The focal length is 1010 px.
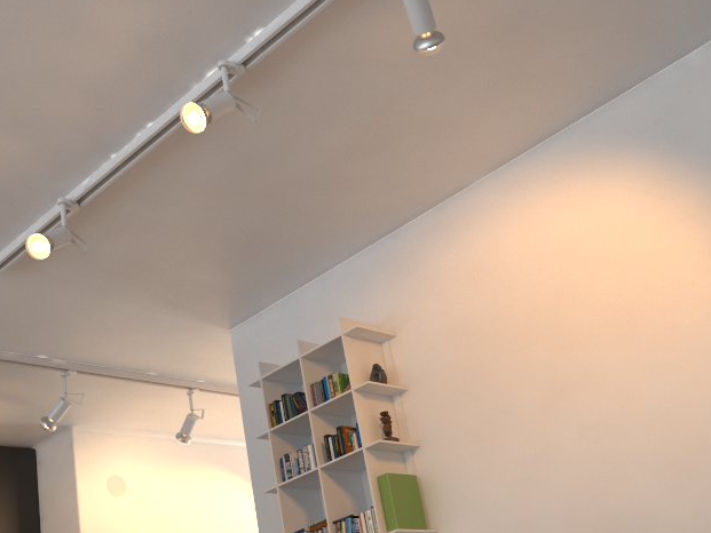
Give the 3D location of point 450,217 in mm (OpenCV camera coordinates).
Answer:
(366, -186, 3902)

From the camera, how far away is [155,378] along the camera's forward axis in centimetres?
501

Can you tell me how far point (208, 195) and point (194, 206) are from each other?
0.29 feet

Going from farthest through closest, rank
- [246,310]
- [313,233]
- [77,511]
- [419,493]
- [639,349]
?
1. [77,511]
2. [246,310]
3. [313,233]
4. [419,493]
5. [639,349]

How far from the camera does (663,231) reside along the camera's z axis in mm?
3266

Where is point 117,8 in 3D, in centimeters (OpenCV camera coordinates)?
(-62, -67, 269)

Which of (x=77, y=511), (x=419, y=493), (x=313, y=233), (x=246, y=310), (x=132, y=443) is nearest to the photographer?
(x=419, y=493)

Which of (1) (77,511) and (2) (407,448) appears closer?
(2) (407,448)

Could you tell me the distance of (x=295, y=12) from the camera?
277 centimetres

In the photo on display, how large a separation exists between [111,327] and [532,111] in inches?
81.9

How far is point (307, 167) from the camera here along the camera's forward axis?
3544 millimetres

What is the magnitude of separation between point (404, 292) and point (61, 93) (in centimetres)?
159

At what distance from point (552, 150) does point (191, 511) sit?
10.7 feet

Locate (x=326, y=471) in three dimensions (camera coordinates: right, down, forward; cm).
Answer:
(-11, 78, 382)

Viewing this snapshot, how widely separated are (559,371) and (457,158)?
0.85m

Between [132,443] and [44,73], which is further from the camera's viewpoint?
[132,443]

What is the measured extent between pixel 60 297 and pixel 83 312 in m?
0.18

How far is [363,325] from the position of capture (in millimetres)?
3975

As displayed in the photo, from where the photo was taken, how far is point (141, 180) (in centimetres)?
343

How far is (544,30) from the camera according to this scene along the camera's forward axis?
3.09m

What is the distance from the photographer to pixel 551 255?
3.54m

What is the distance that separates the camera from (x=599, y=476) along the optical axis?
324cm

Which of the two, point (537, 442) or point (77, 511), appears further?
point (77, 511)
